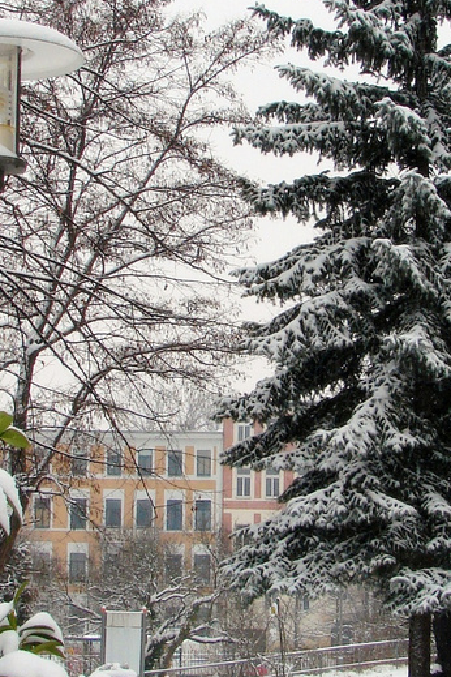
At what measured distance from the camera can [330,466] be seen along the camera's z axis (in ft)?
43.9

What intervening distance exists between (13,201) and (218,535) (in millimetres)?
25734

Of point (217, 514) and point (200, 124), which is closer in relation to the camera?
point (200, 124)

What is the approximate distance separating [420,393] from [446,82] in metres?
3.50

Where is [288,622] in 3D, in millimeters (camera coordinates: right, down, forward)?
(1953, 8606, 40174)

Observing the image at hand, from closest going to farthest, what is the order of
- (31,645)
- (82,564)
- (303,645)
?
(31,645)
(303,645)
(82,564)

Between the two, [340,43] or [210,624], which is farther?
[210,624]

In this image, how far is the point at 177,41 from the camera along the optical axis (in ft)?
50.6

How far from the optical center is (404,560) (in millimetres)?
13573

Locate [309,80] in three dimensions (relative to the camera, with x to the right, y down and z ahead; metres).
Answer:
(0.92, -2.84, 13.93)

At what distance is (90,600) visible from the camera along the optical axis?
32782 millimetres

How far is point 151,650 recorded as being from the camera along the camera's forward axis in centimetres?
2704

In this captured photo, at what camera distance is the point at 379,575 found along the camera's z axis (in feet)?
44.2

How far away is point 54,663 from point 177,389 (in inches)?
515

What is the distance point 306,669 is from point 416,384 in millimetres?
13460

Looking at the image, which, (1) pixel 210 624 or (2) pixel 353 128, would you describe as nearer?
(2) pixel 353 128

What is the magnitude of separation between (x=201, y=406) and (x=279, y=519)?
4477mm

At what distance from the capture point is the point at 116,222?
562 inches

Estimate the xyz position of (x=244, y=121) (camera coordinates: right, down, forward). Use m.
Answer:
(0.21, -2.47, 14.53)

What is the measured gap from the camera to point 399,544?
12.9 metres

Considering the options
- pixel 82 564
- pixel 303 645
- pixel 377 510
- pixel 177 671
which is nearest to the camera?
pixel 377 510

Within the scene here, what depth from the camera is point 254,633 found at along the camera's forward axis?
29.5 meters

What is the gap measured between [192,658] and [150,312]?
23087mm
